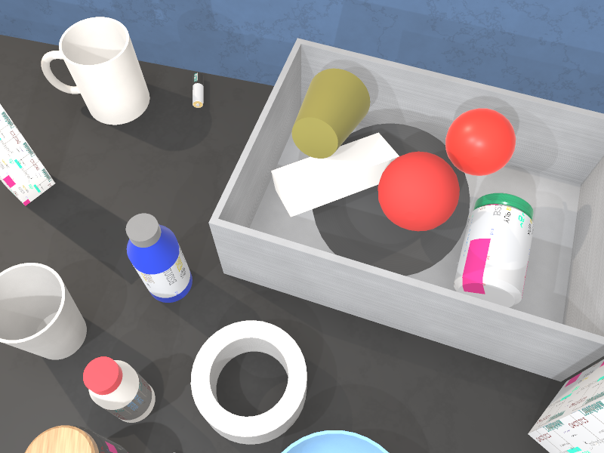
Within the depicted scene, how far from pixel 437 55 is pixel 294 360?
70.5 centimetres

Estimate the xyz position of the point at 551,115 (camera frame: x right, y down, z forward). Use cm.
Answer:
(27.5, -12.3, 63.0)

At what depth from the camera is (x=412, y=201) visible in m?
0.545

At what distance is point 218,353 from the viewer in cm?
56.3

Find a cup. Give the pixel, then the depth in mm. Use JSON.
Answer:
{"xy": [35, 309], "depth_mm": 607}

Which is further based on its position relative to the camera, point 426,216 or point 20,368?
point 20,368

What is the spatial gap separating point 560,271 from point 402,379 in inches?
8.88

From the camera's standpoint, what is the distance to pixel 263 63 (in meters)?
1.171

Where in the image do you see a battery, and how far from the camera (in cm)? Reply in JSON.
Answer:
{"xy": [198, 90], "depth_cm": 76.8}

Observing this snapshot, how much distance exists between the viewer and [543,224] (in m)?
0.682

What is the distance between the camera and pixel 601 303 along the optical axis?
533 millimetres

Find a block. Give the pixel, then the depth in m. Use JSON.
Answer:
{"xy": [333, 174], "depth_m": 0.588}

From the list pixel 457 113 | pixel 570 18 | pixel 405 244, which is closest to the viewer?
pixel 405 244

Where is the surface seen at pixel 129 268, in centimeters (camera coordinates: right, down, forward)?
(-19.9, 4.8, 65.9)

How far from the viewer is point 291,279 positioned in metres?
0.604

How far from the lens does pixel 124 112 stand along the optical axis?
0.742 meters

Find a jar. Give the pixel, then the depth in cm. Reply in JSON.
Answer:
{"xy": [496, 249], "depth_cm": 59.0}

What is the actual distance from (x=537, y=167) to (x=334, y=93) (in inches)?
11.37

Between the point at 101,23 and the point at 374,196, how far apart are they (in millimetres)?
401

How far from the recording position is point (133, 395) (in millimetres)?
519

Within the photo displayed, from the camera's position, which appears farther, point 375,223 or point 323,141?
point 375,223
